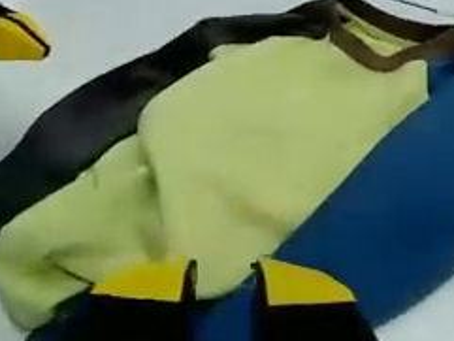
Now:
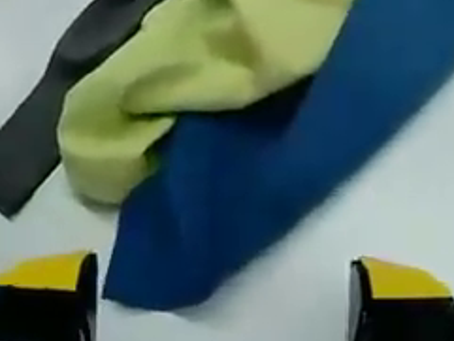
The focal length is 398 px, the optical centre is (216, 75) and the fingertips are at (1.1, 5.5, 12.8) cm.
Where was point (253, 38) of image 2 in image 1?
[170, 253]
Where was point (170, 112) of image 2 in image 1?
[85, 278]
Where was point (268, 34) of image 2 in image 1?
[187, 252]
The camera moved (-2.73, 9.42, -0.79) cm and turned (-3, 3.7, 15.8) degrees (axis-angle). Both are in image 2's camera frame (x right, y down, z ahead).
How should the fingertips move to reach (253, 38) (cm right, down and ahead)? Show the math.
Match in image 1: (170, 253)
Lens distortion: large, but it mostly cancels out here
With the camera's turn undone = (170, 253) rotated by (3, -3.7, -15.8) degrees = (192, 239)
Shift in y = 239 - 38 = 201 px
Pixels from centre = 239 - 75 = 164 px
Depth = (focal length × move down - pixels from centre × move ahead) / shift = (398 × 9.42 - 164 × (-0.79)) / 201 = (3749.16 - (-129.56)) / 201 = 3878.72 / 201 = 19.3 cm
Right of the camera = (x - centre x) × depth / focal length = (253 - 216) × 19.3 / 398 = 1.8 cm
Down from the camera = (y - centre y) × depth / focal length = (38 - 75) × 19.3 / 398 = -1.8 cm
From the fingertips = (right, down, depth) - fingertips = (1.8, -1.8, 19.3) - (1.1, 5.5, 12.8) = (0.7, -7.3, 6.5) cm
Between the fingers? no
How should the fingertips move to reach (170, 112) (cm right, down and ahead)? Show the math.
Match in image 1: (85, 278)
Lens distortion: too large to triangulate
Estimated depth ≈ 19.1 cm
Right of the camera = (x - centre x) × depth / focal length = (170 - 216) × 19.1 / 398 = -2.2 cm
Down from the camera = (y - centre y) × depth / focal length = (112 - 75) × 19.1 / 398 = 1.8 cm
From the fingertips = (right, down, depth) - fingertips = (-2.2, 1.8, 19.1) - (1.1, 5.5, 12.8) = (-3.3, -3.7, 6.3) cm
Between the fingers? no
